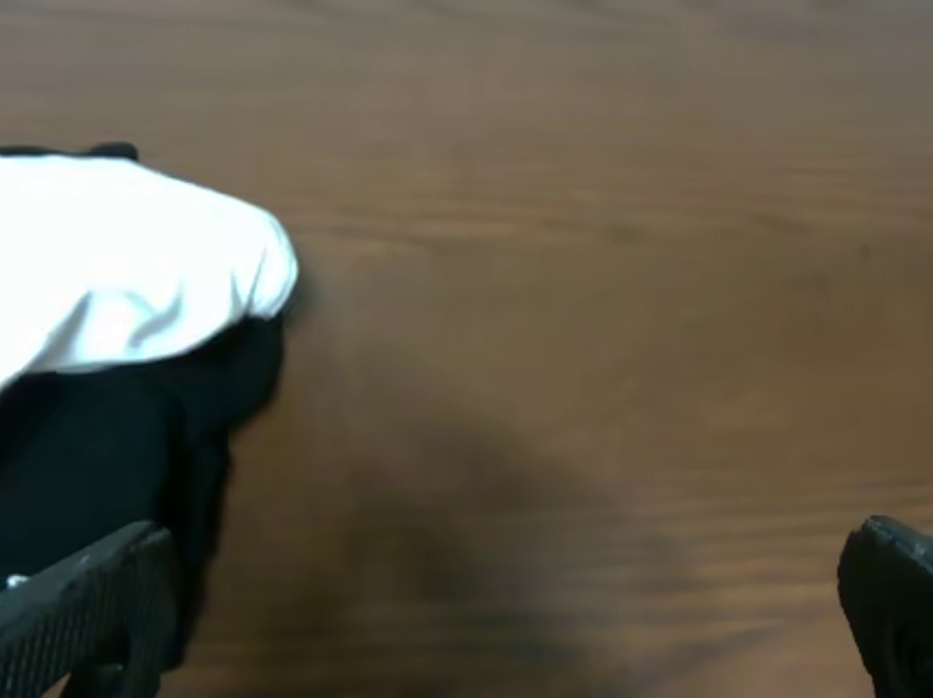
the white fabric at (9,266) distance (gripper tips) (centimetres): 17.5
